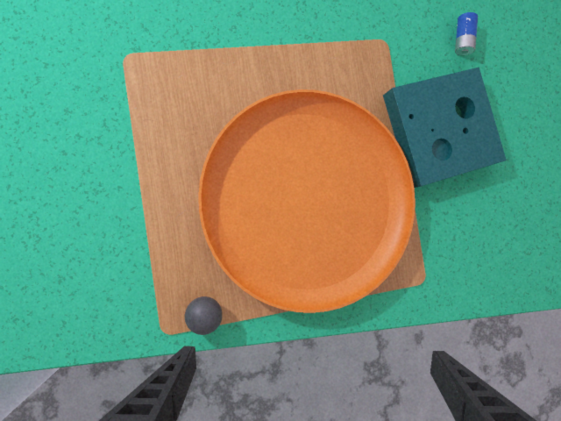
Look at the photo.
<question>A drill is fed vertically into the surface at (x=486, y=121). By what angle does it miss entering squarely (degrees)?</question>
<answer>0</answer>
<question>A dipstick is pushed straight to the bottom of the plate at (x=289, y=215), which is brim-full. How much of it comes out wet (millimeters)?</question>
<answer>23</answer>
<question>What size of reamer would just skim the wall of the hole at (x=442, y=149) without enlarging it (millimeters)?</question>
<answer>30</answer>
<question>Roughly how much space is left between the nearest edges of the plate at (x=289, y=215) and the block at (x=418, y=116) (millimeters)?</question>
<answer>10</answer>
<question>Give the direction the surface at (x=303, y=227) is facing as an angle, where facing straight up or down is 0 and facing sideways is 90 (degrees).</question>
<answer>0</answer>
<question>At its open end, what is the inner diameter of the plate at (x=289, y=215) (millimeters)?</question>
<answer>266</answer>
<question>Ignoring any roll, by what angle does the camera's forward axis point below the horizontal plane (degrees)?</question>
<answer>79</answer>
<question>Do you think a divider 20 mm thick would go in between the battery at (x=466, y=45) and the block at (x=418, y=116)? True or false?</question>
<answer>true</answer>
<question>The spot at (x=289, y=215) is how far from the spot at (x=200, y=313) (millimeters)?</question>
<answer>159</answer>
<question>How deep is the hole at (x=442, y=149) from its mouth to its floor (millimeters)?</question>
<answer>8</answer>
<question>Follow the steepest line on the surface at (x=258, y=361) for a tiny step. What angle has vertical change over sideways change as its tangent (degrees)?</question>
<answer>0</answer>
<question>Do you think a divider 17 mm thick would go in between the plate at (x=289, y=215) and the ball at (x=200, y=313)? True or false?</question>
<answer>true</answer>
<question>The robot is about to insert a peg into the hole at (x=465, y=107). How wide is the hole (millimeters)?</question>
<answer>30</answer>
